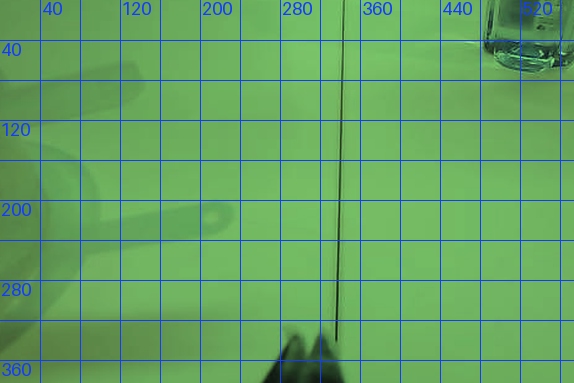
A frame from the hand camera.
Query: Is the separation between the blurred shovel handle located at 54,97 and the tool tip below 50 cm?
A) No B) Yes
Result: B
